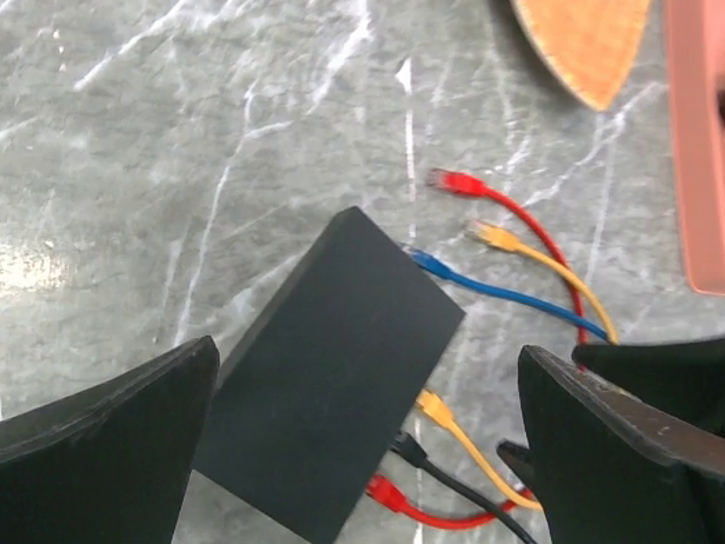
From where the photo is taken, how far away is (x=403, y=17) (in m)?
0.37

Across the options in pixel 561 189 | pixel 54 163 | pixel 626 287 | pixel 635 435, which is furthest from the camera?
pixel 626 287

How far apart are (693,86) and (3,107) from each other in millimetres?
552

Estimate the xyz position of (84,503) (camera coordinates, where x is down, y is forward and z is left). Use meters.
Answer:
(0.038, 0.088, 0.045)

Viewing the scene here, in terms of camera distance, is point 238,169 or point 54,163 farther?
point 238,169

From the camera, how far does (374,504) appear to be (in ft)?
1.04

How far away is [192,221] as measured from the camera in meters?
0.28

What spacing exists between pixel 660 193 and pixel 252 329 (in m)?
0.41

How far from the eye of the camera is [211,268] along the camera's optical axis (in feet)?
0.94

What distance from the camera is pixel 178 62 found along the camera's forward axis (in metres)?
0.29

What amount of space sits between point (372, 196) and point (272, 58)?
0.323 feet

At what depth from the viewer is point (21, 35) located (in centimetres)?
25.7

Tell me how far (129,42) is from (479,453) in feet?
1.01

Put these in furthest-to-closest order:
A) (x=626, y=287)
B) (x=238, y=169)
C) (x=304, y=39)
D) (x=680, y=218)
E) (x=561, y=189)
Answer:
(x=680, y=218)
(x=626, y=287)
(x=561, y=189)
(x=304, y=39)
(x=238, y=169)

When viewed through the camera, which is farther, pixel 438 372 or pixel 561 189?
pixel 561 189

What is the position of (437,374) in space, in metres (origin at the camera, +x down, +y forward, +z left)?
(0.067, 0.349, -0.049)

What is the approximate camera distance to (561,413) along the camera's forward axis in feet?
0.36

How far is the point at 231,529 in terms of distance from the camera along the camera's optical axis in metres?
0.28

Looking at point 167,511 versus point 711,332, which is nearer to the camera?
point 167,511

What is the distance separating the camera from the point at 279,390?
0.27 metres

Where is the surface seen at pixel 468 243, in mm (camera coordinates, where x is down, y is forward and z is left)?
(-19, 375, -74)

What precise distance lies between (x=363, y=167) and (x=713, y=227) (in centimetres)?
35.5

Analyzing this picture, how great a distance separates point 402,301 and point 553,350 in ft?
0.52
